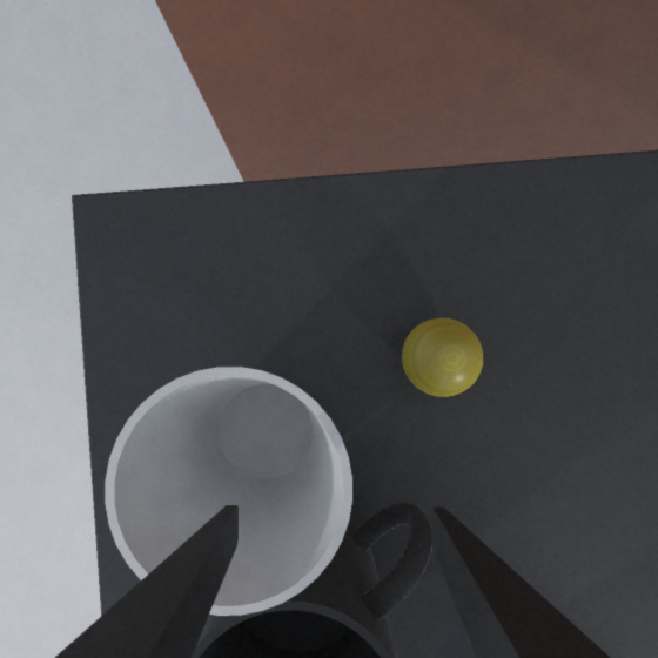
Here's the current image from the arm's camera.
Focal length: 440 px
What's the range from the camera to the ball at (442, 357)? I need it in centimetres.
20.4 centimeters.
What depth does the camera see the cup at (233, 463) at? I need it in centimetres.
23.6 centimeters.
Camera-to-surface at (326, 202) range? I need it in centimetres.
24.4 centimeters.
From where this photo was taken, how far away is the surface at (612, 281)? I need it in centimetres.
24.6 centimeters.
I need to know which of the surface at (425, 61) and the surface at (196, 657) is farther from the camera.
The surface at (425, 61).
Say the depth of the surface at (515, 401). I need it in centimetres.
24.3 centimeters.
